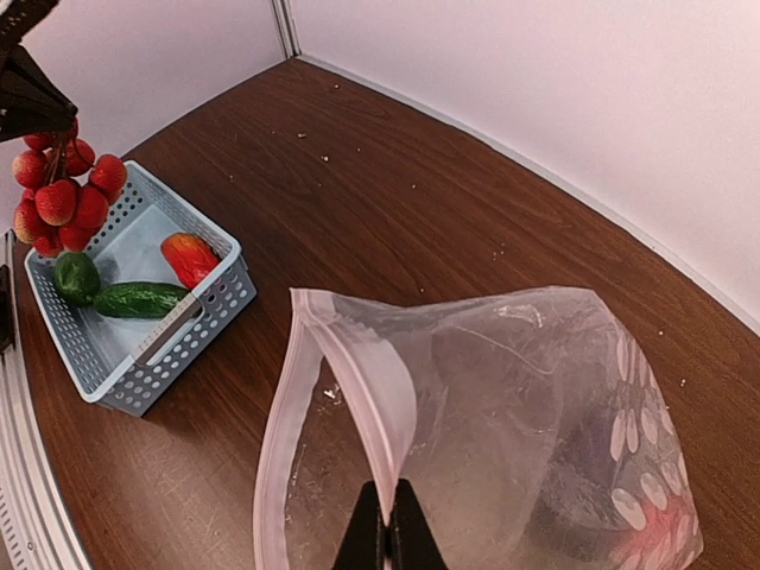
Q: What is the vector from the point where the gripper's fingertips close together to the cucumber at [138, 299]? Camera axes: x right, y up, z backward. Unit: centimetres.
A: (-27.3, 3.6, -29.3)
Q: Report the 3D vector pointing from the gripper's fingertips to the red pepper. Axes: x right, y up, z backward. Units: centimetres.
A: (-21.3, 8.1, -31.2)
